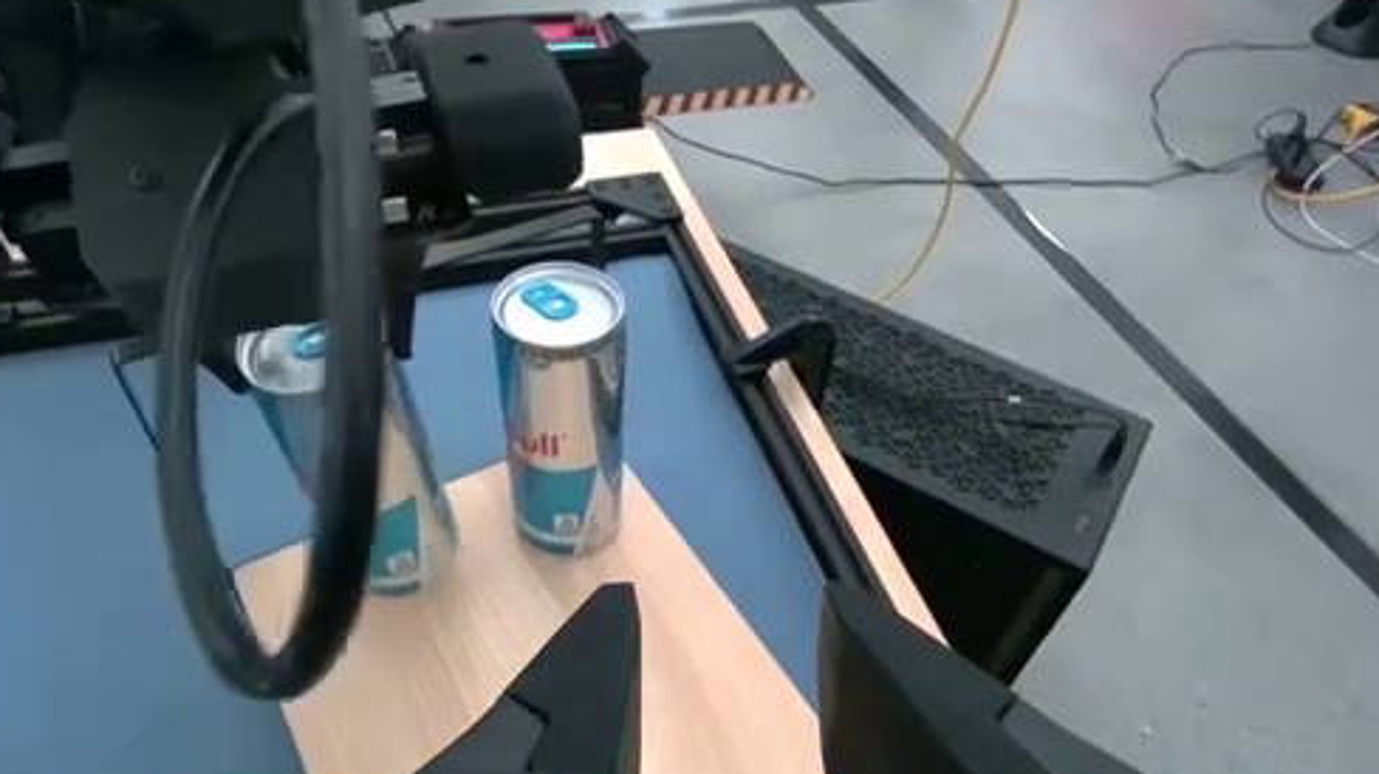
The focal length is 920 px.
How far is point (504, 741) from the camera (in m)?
0.068
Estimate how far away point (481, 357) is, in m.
0.602
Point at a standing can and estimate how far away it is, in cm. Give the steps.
Pixel: (558, 405)
Edge pixels: (504, 408), (623, 408)
Size in the image = 623 - 504 = 119 px
Physical size ≈ 4.8 cm
Depth = focal length · physical size / size in the image = 920 · 4.8 / 119 = 37.1 cm
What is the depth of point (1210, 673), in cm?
139.0
